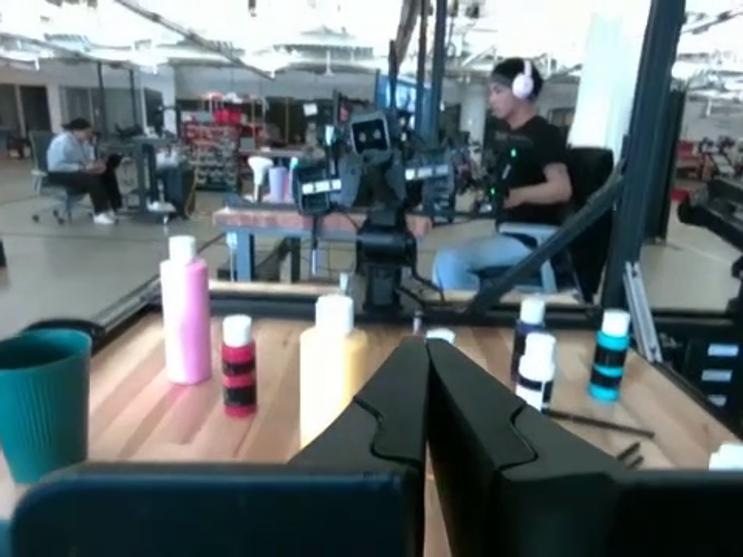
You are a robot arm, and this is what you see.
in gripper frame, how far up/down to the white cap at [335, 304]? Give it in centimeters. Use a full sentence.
For the arm to point straight at the white cap at [335, 304], its up/down shift in the gripper frame is 8.2 centimeters down.
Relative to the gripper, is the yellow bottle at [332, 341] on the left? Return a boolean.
True
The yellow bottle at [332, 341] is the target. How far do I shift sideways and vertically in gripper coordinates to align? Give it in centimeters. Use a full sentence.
The alignment correction needed for the yellow bottle at [332, 341] in the end effector's frame is 4.4 centimeters left and 10.6 centimeters down.
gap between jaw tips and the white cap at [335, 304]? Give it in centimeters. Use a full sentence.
Measured at the fingertips, my distance to the white cap at [335, 304] is 25.5 centimeters.
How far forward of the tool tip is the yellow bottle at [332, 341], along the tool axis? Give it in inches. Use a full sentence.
The remaining forward travel before the fingers are even with the yellow bottle at [332, 341] is 8.9 inches.
